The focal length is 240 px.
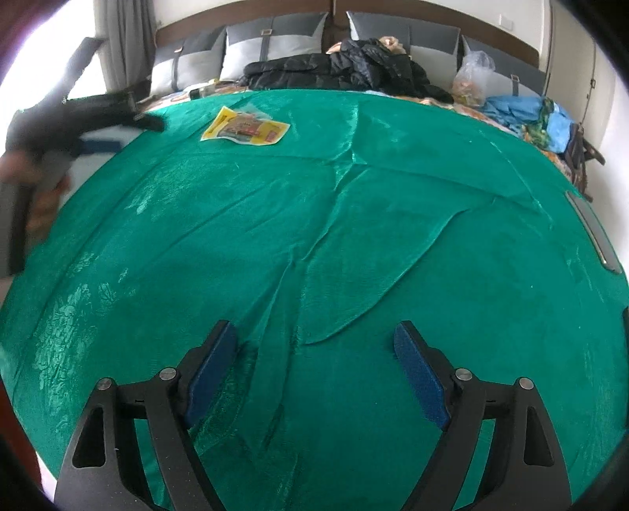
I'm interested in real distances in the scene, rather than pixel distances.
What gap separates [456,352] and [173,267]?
180 mm

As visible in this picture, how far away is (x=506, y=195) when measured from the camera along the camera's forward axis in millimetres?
196

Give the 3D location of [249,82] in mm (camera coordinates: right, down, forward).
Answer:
(-263, -752, 796)

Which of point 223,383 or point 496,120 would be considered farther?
point 496,120

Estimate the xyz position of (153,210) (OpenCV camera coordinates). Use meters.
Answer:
(-0.146, -0.046, 0.186)

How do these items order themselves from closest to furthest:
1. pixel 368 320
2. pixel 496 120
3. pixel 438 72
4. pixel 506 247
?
1. pixel 368 320
2. pixel 506 247
3. pixel 496 120
4. pixel 438 72

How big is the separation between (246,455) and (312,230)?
0.138m

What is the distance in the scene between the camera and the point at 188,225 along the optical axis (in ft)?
0.559

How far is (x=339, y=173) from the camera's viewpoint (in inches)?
8.12

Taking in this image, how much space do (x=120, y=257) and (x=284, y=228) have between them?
0.455 feet

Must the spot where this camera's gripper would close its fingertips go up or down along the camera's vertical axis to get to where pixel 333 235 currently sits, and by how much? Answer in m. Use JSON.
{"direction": "up", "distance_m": 0.053}

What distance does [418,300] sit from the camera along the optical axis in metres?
0.127

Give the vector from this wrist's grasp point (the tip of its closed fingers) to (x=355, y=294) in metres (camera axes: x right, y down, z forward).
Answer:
(0.023, -0.018, 0.002)

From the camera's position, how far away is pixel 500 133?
0.351 m

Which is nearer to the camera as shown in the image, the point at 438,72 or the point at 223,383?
the point at 223,383

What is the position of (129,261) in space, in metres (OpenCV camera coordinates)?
(-0.141, 0.001, 0.149)

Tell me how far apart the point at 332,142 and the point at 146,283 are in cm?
23.1

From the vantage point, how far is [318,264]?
0.474 ft

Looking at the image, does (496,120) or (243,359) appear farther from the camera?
(496,120)

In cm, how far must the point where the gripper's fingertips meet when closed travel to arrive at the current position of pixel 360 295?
3.1

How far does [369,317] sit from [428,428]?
67 mm

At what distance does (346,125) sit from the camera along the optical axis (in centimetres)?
28.3

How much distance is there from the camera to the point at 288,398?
3.85 inches

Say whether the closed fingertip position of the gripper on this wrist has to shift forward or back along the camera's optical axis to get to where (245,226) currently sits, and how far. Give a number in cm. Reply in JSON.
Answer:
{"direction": "forward", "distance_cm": 3.7}

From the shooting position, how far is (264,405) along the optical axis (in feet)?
0.312

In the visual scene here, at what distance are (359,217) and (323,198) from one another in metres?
0.034

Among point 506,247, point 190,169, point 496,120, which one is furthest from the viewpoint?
point 496,120
